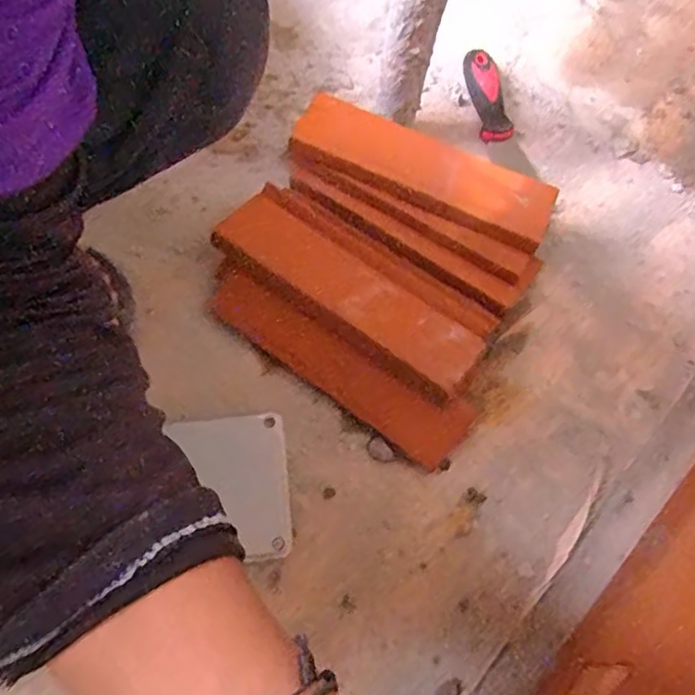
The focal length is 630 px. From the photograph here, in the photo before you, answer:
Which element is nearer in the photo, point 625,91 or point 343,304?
point 343,304

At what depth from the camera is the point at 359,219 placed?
0.569 metres

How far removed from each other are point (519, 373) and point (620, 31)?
1.567 feet

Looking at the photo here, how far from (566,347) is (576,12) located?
44.8 cm

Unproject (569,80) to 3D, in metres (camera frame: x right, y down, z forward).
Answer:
(0.251, -0.301, 0.716)

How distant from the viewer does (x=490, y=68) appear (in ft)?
2.199

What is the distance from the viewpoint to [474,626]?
1.509 ft

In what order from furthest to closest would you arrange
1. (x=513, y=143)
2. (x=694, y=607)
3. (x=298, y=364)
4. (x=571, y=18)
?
(x=571, y=18), (x=513, y=143), (x=298, y=364), (x=694, y=607)

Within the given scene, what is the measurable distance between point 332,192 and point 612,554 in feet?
1.286

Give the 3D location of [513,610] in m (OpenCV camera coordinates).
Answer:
(0.121, 0.192, 0.462)

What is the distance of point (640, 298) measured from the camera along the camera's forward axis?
60.5 centimetres

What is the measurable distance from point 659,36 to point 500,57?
20.9cm

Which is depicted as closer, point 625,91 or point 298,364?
point 298,364

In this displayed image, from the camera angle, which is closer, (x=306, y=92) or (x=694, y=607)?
(x=694, y=607)

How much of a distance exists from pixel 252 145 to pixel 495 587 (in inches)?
18.34

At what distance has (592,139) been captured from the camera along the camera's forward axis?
26.91 inches

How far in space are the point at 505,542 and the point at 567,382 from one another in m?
0.159

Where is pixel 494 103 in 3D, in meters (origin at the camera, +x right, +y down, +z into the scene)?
(0.153, -0.254, 0.657)

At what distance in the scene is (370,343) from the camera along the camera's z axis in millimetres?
488

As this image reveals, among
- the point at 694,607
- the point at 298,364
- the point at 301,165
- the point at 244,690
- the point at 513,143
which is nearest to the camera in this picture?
the point at 244,690

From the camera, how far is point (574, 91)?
709mm

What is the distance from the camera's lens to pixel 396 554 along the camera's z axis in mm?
488

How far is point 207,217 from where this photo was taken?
1.998ft
